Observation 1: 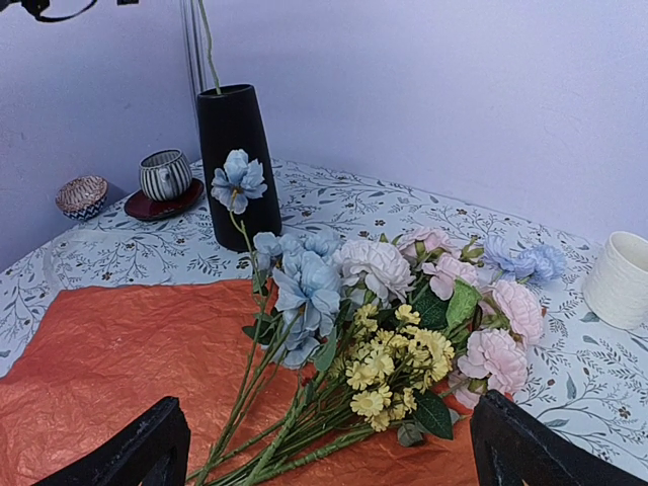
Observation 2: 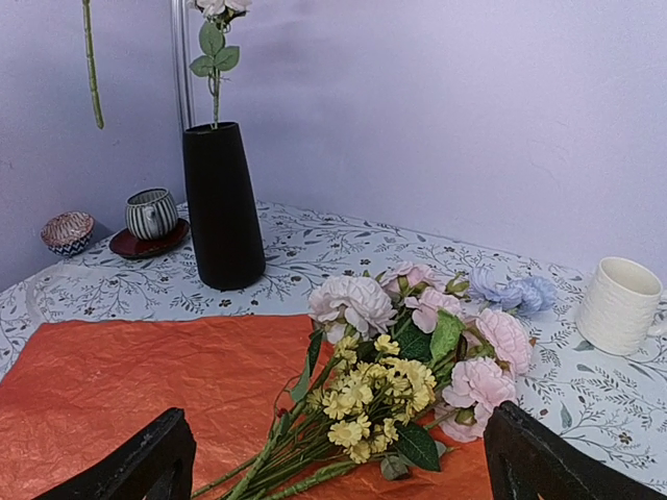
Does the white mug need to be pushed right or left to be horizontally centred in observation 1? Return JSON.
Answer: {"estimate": "left"}
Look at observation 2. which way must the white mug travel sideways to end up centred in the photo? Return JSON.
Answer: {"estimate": "left"}
